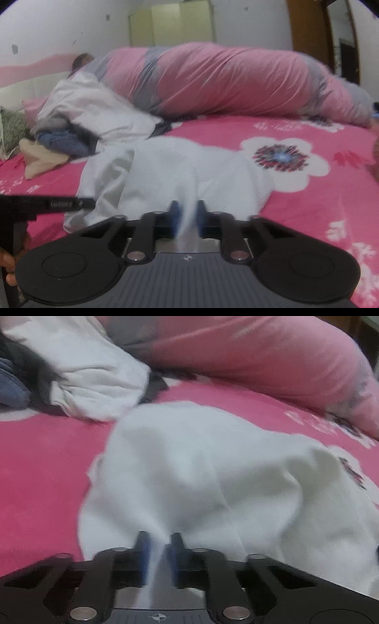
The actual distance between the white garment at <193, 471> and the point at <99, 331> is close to 0.44 metres.
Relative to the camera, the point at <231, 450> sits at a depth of 0.16 metres.
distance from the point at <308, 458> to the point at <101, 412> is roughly 0.27 metres
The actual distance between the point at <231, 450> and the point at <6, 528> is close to 0.16 metres.
